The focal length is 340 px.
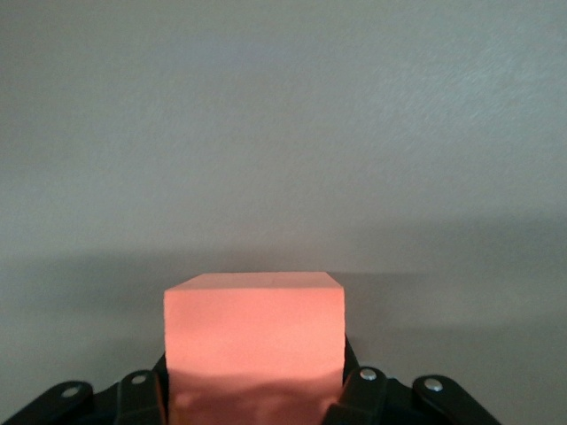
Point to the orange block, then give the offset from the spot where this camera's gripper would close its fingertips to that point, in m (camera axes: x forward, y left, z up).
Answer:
(255, 336), offset (-0.047, -0.001, 0.018)

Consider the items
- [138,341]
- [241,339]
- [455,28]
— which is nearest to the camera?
[241,339]

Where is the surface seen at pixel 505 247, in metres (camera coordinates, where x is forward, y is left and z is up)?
(0.164, -0.106, -0.016)

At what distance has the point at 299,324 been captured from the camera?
116mm

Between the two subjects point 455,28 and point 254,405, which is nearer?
point 254,405

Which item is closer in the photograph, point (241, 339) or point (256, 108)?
point (241, 339)

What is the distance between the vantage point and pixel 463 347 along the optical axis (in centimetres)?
16.8

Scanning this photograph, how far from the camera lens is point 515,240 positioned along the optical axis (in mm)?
163

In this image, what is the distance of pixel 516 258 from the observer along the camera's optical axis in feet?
0.537

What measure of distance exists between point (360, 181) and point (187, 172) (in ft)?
0.279

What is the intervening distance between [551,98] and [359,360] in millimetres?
154

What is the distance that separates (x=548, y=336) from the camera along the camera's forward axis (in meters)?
0.163

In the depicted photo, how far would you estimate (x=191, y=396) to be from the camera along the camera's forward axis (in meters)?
0.116

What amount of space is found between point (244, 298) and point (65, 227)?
0.122 meters

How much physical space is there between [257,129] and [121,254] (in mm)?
95

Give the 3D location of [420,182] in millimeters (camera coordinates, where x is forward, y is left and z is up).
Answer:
(164, -65, 15)

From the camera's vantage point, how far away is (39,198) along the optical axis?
179mm

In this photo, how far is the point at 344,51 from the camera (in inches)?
6.39
